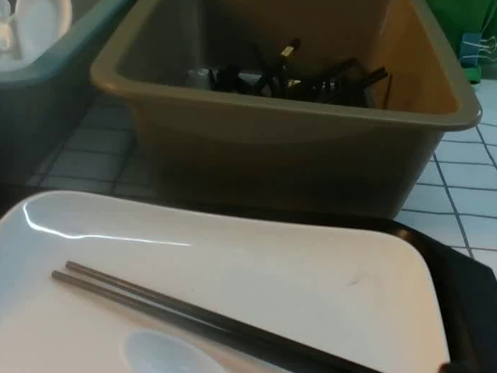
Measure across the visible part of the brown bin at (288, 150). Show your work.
Actual size ≈ 22.3 cm
Edges: (92, 76), (480, 106)
Size in pixels = √((480 − 92)² + (106 − 76)²) = 389 px
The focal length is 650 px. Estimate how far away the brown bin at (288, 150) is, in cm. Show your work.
Distance = focal length × actual size / size in pixels = 650 × 22.3 / 389 = 37.3 cm
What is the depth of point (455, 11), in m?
0.65
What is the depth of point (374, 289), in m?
0.35
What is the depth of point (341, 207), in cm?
42.3
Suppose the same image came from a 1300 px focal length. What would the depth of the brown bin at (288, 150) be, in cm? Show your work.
Distance = focal length × actual size / size in pixels = 1300 × 22.3 / 389 = 74.5 cm
